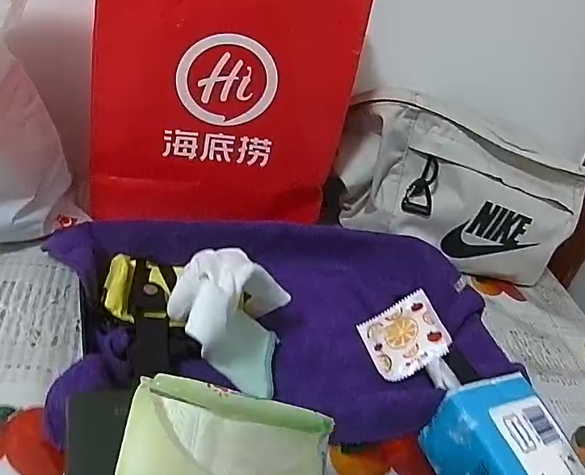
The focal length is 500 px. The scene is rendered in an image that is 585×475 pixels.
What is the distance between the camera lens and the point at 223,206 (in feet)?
1.56

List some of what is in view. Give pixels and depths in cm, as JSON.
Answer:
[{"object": "purple towel", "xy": [340, 342], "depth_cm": 39.1}, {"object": "red paper bag", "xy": [227, 91], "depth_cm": 42.0}, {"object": "grey Nike pouch", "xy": [469, 188], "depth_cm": 51.3}, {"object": "fruit-print sachet", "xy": [405, 342], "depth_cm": 38.0}]

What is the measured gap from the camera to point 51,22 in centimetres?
43.8

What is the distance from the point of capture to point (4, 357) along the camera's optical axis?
28.9 centimetres

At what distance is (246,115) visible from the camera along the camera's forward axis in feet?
1.43

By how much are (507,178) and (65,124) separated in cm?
47.4

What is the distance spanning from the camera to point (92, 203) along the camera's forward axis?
45.3cm

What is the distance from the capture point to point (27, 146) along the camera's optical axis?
36.4 centimetres

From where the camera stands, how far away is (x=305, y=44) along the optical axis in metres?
0.41

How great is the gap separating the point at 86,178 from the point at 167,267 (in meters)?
0.16

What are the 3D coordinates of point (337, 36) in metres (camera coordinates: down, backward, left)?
(-0.181, -0.416, -0.044)

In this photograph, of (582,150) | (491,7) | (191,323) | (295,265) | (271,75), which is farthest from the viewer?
(582,150)

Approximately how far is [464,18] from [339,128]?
0.27 m

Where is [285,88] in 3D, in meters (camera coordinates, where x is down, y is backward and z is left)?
(-0.134, -0.430, 0.002)

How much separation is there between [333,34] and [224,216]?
20.5 cm

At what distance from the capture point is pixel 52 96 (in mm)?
470

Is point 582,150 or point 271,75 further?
point 582,150

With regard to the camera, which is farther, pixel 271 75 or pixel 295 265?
pixel 295 265
